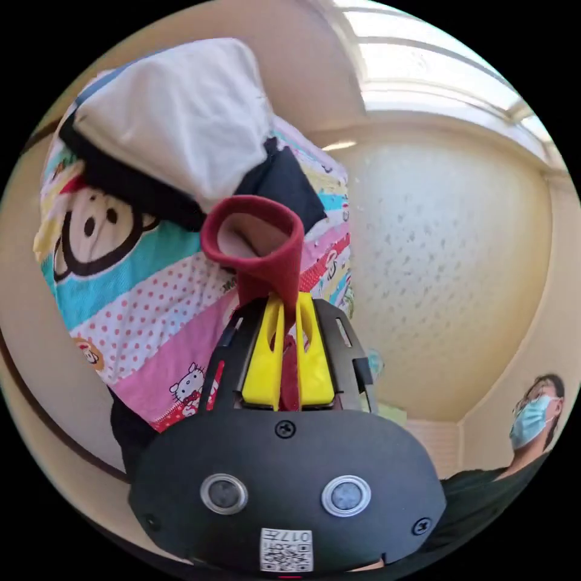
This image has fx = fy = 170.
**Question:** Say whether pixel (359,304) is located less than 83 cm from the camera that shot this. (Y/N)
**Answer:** N

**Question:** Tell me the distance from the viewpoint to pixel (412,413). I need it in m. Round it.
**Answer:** 1.99 m

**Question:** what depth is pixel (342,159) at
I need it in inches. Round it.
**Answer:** 44 in

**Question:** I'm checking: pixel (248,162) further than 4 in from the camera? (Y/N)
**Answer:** Y

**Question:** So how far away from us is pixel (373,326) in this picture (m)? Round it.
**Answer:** 1.72 m

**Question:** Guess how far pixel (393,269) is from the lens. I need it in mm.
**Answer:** 1366 mm

